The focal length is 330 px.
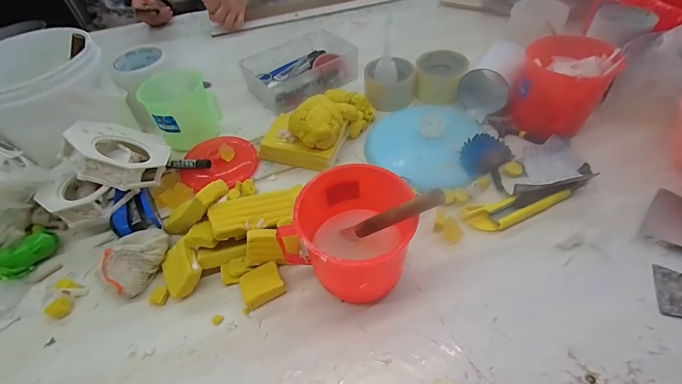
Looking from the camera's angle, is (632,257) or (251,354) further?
(632,257)

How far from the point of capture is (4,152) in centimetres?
43.8

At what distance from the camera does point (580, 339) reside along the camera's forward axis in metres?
0.333

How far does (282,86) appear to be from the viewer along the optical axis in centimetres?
58.7

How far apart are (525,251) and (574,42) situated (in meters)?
0.316

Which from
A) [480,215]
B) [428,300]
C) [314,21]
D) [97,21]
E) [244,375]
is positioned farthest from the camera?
[97,21]

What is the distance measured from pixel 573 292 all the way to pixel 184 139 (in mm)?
560

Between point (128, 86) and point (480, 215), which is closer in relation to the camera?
point (480, 215)

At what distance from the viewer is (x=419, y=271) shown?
1.280 feet

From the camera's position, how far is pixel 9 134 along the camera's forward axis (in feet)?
1.389

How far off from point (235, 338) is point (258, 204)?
0.491 feet

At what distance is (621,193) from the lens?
1.429 feet

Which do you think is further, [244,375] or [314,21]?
[314,21]

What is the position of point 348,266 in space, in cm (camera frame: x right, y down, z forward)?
(0.7, 6.6, 29.3)

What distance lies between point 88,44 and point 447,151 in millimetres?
518

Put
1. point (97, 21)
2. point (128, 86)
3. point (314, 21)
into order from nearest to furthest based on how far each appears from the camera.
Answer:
1. point (128, 86)
2. point (314, 21)
3. point (97, 21)

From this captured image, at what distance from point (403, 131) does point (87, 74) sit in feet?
1.458

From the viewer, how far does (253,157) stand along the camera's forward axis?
0.526 metres

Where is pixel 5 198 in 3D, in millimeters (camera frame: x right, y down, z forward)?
(-410, 8, 408)

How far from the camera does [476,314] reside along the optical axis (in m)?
0.355

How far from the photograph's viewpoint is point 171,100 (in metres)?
0.508

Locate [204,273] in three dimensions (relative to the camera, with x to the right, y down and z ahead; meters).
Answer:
(-0.159, 0.095, 0.392)

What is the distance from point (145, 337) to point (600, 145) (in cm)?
63.6
